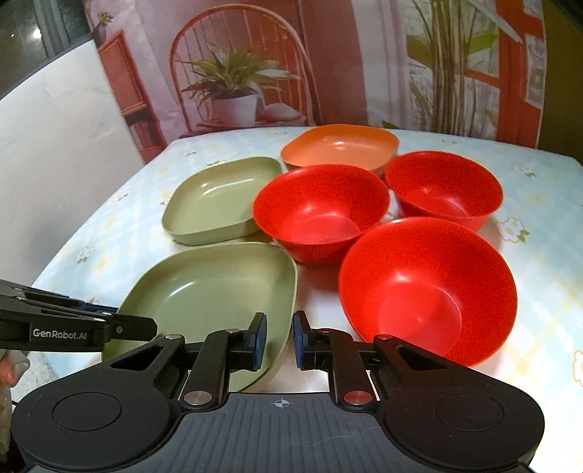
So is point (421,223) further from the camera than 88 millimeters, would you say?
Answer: Yes
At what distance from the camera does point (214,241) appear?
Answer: 273 millimeters from the camera.
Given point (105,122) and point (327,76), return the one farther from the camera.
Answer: Point (105,122) is the farther one.
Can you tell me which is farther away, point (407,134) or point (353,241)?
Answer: It's point (407,134).
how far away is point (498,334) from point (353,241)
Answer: About 119 millimeters apart.
